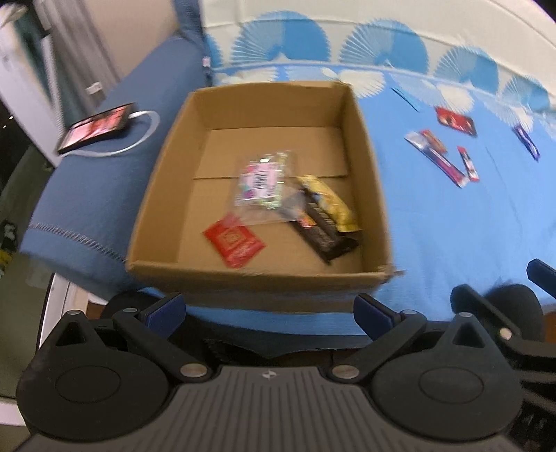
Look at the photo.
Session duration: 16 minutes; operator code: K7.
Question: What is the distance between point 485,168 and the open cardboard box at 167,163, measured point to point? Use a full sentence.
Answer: Going straight from point 485,168 to the open cardboard box at 167,163 covers 24.5 in.

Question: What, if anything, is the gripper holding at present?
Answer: The gripper is not holding anything.

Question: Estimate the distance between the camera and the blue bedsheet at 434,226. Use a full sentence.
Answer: The range from the camera to the blue bedsheet at 434,226 is 14.5 in.

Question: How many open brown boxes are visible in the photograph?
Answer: One box

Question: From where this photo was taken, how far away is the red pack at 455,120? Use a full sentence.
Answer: The range from the camera to the red pack at 455,120 is 18.8 in.

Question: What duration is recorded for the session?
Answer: The recorded session duration is 16 minutes.

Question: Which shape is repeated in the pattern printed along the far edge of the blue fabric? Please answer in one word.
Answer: Fans

